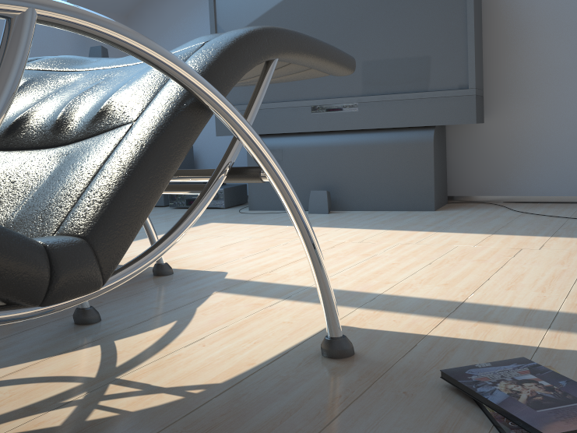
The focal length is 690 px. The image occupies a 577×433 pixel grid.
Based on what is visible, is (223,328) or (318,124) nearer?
(223,328)

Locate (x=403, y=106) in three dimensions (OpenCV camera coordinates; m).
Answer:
(0.68, -0.65, 4.07)

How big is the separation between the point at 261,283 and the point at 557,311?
0.93 m

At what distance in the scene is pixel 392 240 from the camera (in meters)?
3.08

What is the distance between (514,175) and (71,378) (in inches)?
134

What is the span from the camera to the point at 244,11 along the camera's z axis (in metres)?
4.41

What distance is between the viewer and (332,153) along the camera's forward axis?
4.25m

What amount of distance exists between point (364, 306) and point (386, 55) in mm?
2479

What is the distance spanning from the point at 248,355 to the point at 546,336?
27.0 inches

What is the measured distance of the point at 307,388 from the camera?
1350 mm

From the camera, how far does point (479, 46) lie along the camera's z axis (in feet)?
13.2

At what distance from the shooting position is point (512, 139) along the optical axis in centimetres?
424

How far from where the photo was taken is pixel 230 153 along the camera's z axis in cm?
126

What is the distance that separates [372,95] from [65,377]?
10.0ft

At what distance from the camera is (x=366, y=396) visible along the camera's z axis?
1304 millimetres

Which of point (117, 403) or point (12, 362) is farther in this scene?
point (12, 362)

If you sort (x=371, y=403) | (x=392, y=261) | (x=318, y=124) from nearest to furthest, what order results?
1. (x=371, y=403)
2. (x=392, y=261)
3. (x=318, y=124)

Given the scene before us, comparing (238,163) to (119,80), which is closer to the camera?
(119,80)

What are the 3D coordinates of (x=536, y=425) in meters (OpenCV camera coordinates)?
(0.38, 0.32, 1.09)

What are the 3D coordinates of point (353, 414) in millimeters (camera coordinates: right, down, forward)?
(114, 346, 1221)

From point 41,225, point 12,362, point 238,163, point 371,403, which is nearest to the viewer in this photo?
point 41,225

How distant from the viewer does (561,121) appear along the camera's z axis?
4.10 metres

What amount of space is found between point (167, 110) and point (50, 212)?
239 millimetres
